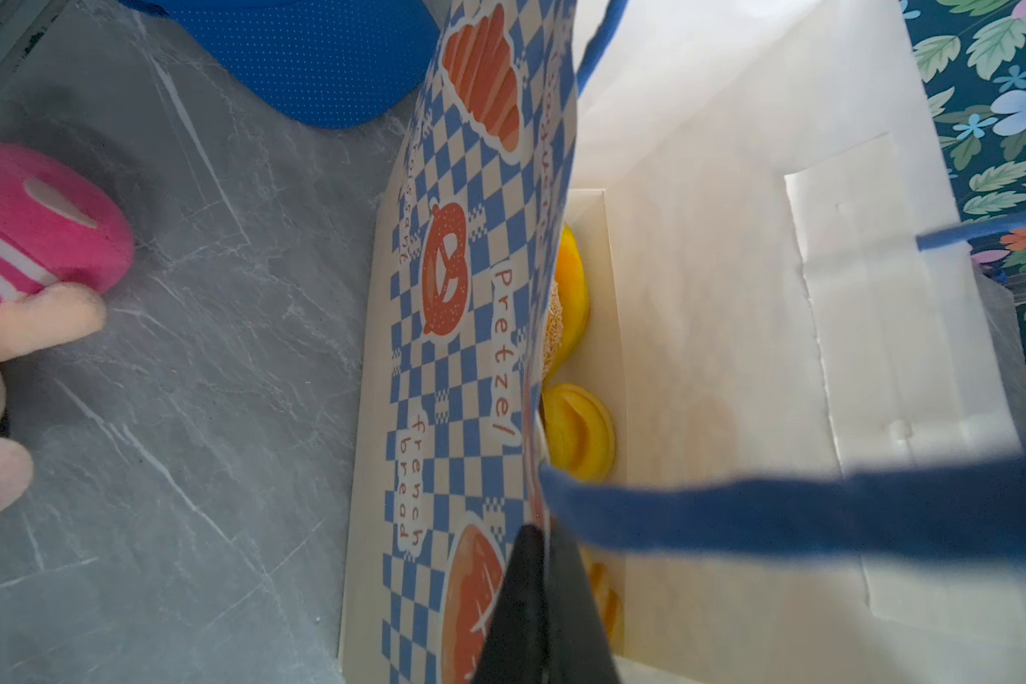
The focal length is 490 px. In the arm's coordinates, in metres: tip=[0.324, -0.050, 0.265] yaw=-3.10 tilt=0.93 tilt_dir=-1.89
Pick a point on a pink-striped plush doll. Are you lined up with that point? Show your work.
Pink-striped plush doll: at (6, 245)
Going straight down, the gripper lands at: (469, 530)
Gap right in the image ≈ -0.179 m
Gap up in the image ≈ 0.104 m
Image right, in the arm's axes = (cos(yaw), sin(yaw)) = (cos(-3.10), sin(-3.10)) = (-0.999, -0.042)
Image up, in the arm's axes = (-sin(yaw), cos(yaw)) = (0.042, -0.999)
Move = gap right · image right + gap up · image up = -0.179 · (-0.999, -0.042) + 0.104 · (0.042, -0.999) = (0.183, -0.096) m
Target = tip + move = (0.324, -0.050) + (0.183, -0.096) = (0.507, -0.146) m
Distance to move = √(0.183² + (-0.096)²) = 0.207 m
Lined up (within 0.02 m)? 0.207 ≥ 0.02, so no
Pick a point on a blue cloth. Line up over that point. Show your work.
Blue cloth: at (302, 9)
Going straight down, the gripper lands at: (469, 530)
Gap right in the image ≈ -0.093 m
Gap up in the image ≈ 0.300 m
Image right, in the arm's axes = (cos(yaw), sin(yaw)) = (cos(-3.10), sin(-3.10)) = (-0.999, -0.042)
Image up, in the arm's axes = (-sin(yaw), cos(yaw)) = (0.042, -0.999)
Move = gap right · image right + gap up · image up = -0.093 · (-0.999, -0.042) + 0.300 · (0.042, -0.999) = (0.106, -0.296) m
Target = tip + move = (0.324, -0.050) + (0.106, -0.296) = (0.430, -0.346) m
Distance to move = √(0.106² + (-0.296)²) = 0.314 m
Lined up to begin with (within 0.02 m)? 0.314 ≥ 0.02, so no
